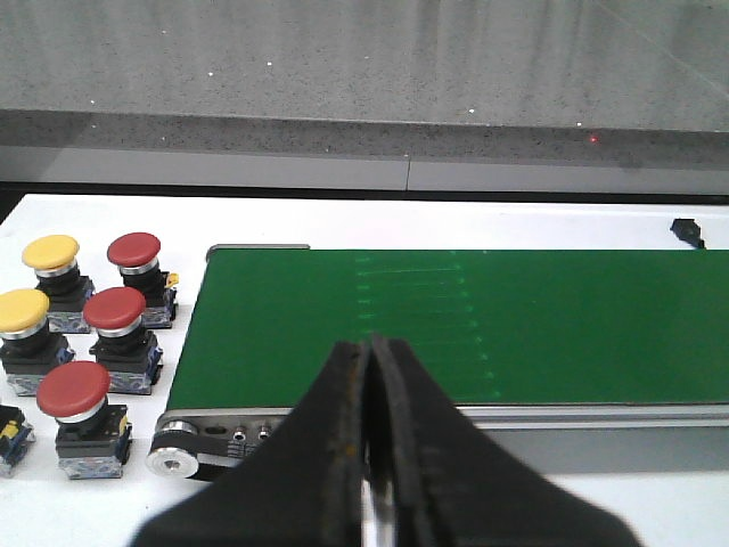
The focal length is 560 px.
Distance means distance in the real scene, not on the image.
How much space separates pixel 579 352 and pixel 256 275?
0.228 m

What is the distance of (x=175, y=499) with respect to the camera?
0.345m

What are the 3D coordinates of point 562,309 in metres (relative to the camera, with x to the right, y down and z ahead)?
(0.138, 0.043, 0.393)

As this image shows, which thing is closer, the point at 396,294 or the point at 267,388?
the point at 267,388

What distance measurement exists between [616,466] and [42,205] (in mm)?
581

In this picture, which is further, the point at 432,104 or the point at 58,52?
the point at 58,52

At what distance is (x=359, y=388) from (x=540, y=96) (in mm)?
608

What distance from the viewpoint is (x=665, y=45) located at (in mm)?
818

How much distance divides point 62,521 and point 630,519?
342 millimetres

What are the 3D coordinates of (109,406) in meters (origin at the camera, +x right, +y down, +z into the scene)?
(-0.158, 0.097, 0.347)

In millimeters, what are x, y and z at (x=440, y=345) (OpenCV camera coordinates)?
(48, 63, 362)

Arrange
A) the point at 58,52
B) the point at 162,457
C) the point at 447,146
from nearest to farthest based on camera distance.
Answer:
the point at 162,457
the point at 447,146
the point at 58,52

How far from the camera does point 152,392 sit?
409 millimetres

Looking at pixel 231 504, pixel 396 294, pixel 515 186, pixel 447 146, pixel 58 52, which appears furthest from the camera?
pixel 58 52

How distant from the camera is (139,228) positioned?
56.5 cm

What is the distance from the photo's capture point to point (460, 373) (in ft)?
1.130

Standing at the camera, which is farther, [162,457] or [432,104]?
[432,104]

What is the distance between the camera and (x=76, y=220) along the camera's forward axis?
572 mm

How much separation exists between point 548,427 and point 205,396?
0.205 m

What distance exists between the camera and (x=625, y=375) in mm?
348

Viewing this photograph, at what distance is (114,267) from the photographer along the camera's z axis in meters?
0.516

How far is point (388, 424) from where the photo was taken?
0.087 metres

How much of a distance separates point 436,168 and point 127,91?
33.9 cm
